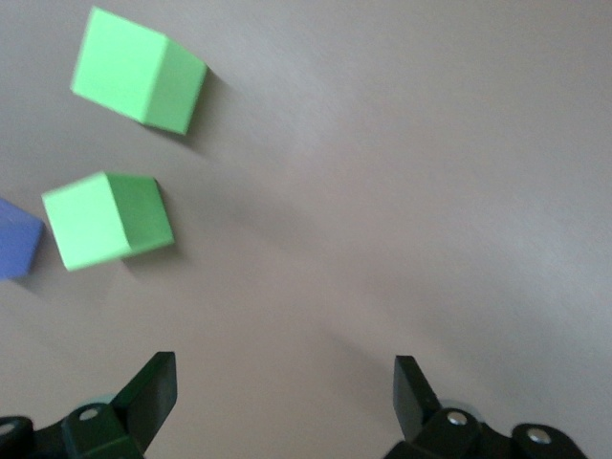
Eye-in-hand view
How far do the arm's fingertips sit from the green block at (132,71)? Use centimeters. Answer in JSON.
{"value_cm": 22.7}
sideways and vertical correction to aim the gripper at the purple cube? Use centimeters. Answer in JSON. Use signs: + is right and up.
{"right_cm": -25.6, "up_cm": 5.3}
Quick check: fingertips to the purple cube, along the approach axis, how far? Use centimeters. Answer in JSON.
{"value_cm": 17.9}
